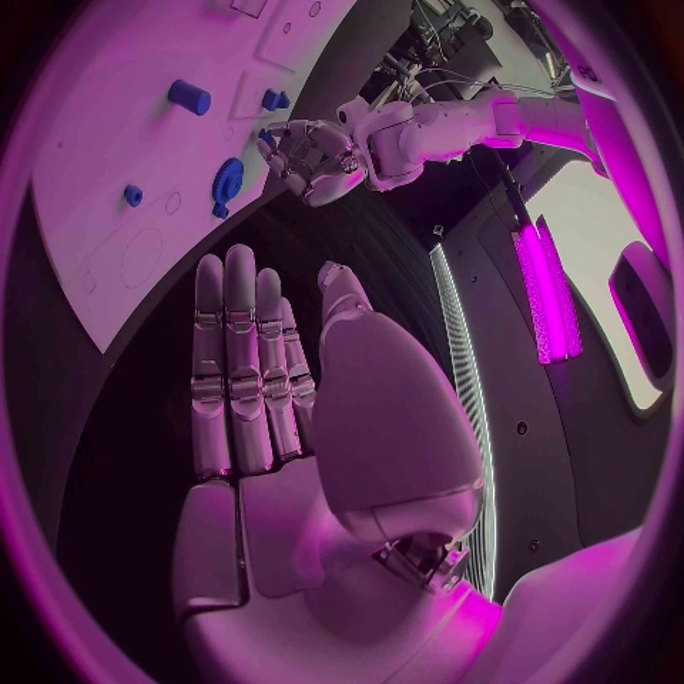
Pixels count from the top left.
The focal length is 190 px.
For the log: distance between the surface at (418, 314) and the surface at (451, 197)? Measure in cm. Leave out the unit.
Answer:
210.2
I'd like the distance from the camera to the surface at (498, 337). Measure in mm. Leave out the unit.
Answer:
1517
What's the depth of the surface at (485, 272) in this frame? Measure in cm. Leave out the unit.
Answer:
189.9
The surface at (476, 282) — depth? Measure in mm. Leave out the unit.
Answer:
1982
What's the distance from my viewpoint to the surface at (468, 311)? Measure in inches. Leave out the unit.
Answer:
77.8
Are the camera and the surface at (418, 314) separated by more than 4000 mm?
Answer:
No
